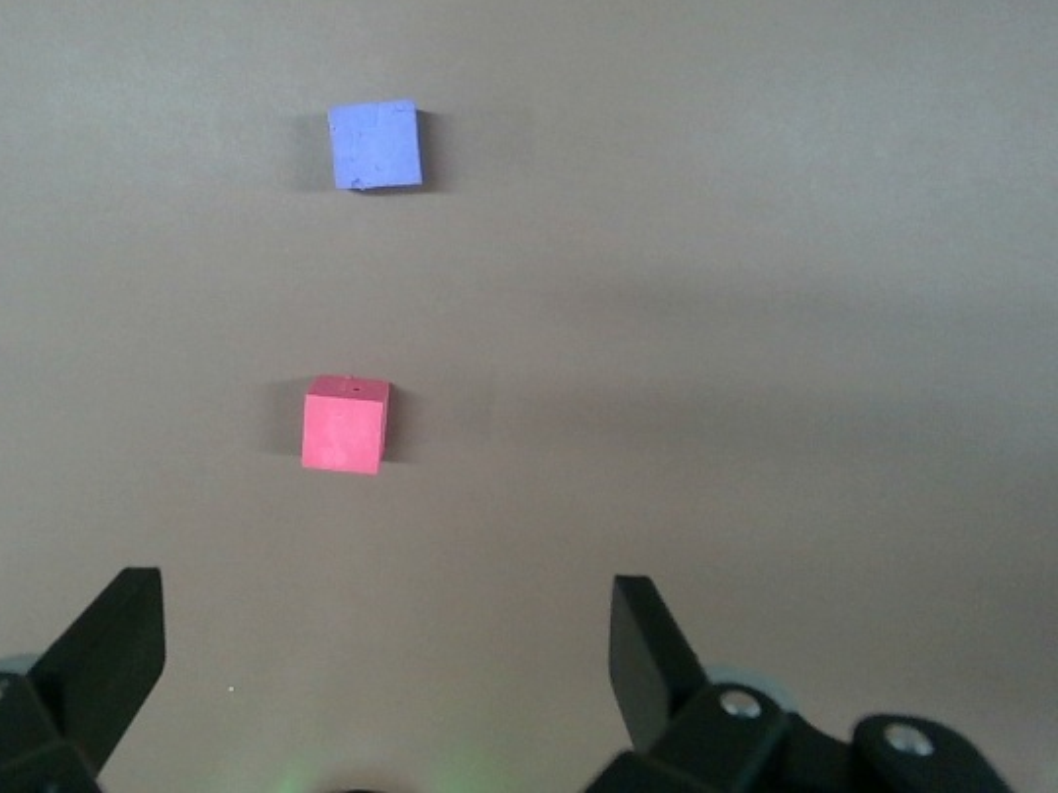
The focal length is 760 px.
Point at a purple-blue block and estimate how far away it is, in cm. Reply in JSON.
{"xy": [371, 134], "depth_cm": 54.3}
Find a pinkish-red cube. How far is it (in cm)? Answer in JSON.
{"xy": [344, 409], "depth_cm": 58.1}
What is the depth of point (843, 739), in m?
0.66
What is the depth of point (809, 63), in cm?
58.4
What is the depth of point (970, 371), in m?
0.63
